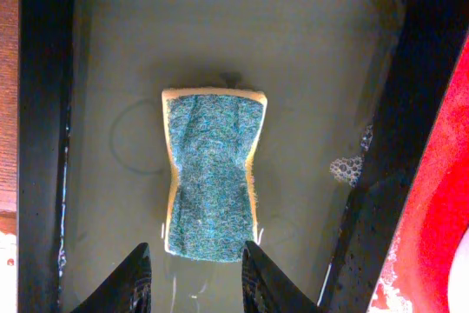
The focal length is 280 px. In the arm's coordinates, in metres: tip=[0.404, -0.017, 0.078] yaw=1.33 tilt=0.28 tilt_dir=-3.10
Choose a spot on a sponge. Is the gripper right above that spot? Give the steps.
Sponge: pixel (212, 116)
Going straight down, the gripper lands at: (204, 201)
Offset right in the image ≈ 0.003 m
Offset up in the image ≈ 0.044 m
Image right, in the arm's axes = (cos(yaw), sin(yaw)) = (cos(1.33), sin(1.33)) = (0.238, 0.971)
Image up, in the arm's axes = (-sin(yaw), cos(yaw)) = (-0.971, 0.238)
Move = offset right · image right + offset up · image up = 0.003 · (0.238, 0.971) + 0.044 · (-0.971, 0.238) = (-0.042, 0.013) m
Goal = tip + move = (0.404, -0.017) + (-0.042, 0.013) = (0.362, -0.004) m
Length of the move = √((-0.042)² + 0.013²) = 0.044 m
Lined up (within 0.02 m)? 0.044 ≥ 0.02, so no
